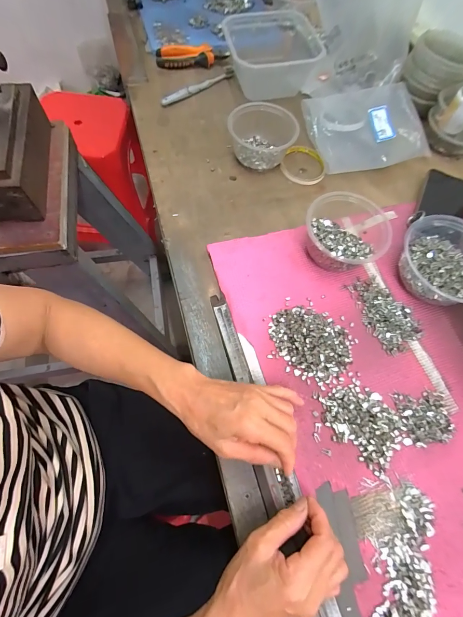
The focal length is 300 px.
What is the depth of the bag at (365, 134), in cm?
56.8
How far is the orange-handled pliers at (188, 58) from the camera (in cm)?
63.4
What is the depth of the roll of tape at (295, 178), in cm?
54.5
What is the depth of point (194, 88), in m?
0.603
